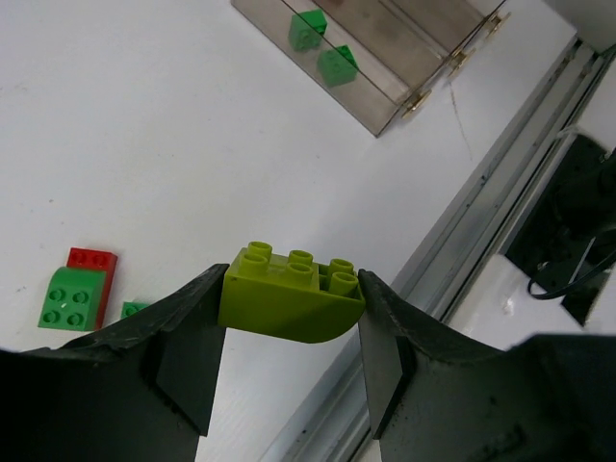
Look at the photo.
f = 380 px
[INFO] the point at 58,193 depth value: 327 millimeters
[INFO] depth to the point at 595,61: 523 millimeters
[INFO] distance camera to the point at 175,50: 383 millimeters
[INFO] range the point at 428,312 to the point at 198,343: 316 millimeters
[INFO] the point at 428,312/the point at 198,343 farther from lens: The point at 428,312
[INFO] closer: the point at 260,165 or the point at 501,63: The point at 260,165
